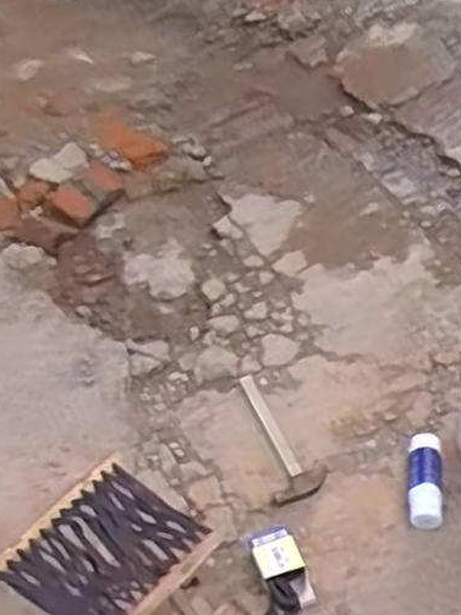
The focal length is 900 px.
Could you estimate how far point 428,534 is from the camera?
173.5cm

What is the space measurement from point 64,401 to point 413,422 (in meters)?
0.780

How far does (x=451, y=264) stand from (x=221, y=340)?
626 mm

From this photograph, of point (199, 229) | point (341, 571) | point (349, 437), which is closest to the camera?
point (341, 571)

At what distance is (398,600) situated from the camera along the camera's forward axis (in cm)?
163.2

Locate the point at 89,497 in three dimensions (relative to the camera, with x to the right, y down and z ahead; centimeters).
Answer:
(-23.2, 31.2, 146.5)

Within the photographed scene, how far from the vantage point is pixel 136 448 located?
1.910 m

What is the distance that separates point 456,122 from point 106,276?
1173 millimetres

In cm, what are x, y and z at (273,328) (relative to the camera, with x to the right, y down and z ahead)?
(10.1, 5.0, 214.8)

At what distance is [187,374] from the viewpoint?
207.0 centimetres

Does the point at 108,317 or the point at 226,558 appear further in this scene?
the point at 108,317

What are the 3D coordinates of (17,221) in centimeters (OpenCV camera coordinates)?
(-59.9, -23.9, 257.1)

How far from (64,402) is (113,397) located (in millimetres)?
120

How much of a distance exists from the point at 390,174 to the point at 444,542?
121.3cm

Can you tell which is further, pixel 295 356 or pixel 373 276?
pixel 373 276

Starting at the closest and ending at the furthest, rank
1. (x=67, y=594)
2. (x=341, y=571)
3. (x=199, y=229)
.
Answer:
(x=67, y=594)
(x=341, y=571)
(x=199, y=229)

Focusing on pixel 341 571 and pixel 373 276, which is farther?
pixel 373 276

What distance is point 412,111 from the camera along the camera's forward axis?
285.4 centimetres

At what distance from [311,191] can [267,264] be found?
35.2 centimetres

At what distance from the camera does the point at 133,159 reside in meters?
2.859

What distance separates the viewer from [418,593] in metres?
1.644

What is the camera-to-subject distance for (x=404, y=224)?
2.437 meters

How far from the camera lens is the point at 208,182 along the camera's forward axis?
8.813 ft
